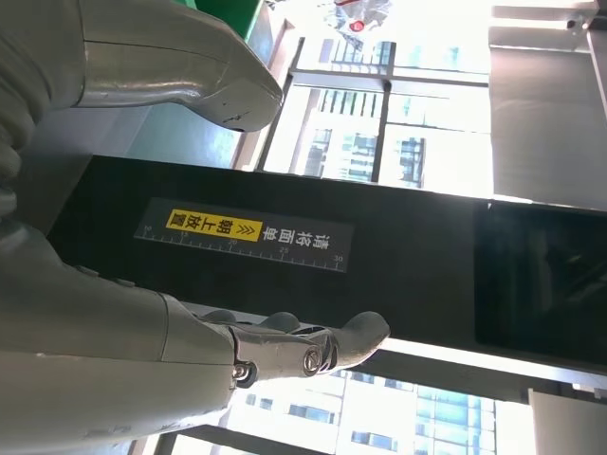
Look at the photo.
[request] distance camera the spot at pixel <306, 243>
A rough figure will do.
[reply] Roughly 33 cm
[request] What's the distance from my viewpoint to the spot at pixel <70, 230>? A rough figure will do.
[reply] Roughly 34 cm
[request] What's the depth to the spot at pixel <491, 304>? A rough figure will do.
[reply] Roughly 30 cm
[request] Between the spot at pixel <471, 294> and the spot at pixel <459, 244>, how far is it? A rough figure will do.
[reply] Roughly 4 cm
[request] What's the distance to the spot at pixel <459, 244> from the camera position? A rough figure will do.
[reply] Roughly 32 cm
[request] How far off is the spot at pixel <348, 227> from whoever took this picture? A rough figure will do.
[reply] Roughly 33 cm
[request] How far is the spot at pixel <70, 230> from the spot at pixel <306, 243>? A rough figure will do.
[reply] Roughly 21 cm
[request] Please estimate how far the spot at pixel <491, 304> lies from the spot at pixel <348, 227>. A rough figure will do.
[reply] Roughly 12 cm
